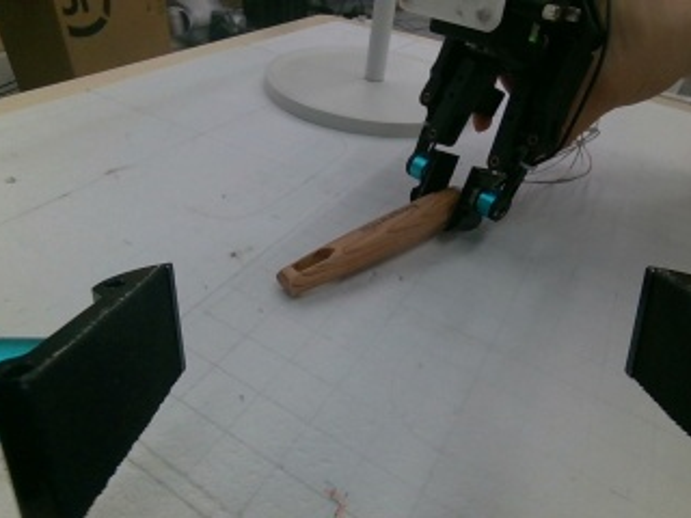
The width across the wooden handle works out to 2 cm.
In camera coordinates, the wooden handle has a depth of 26 cm.
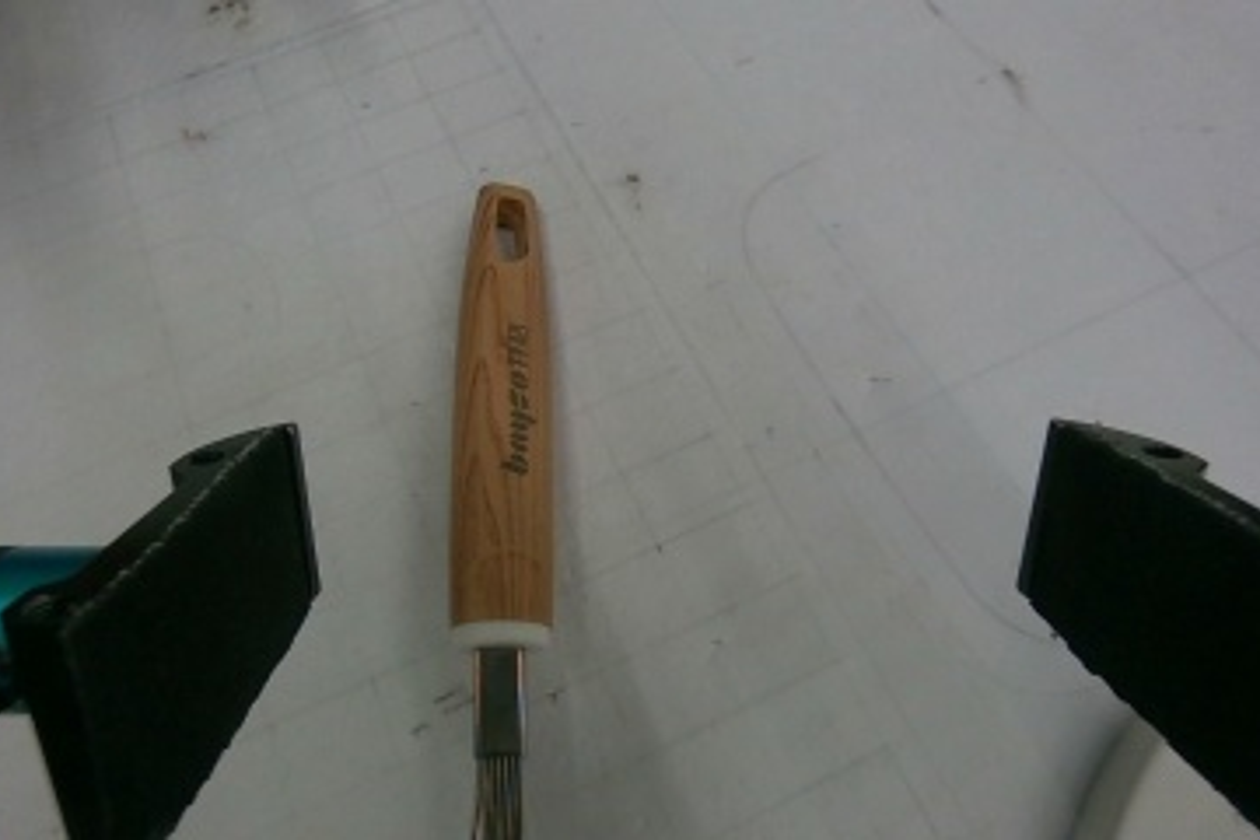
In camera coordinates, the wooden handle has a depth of 17 cm.
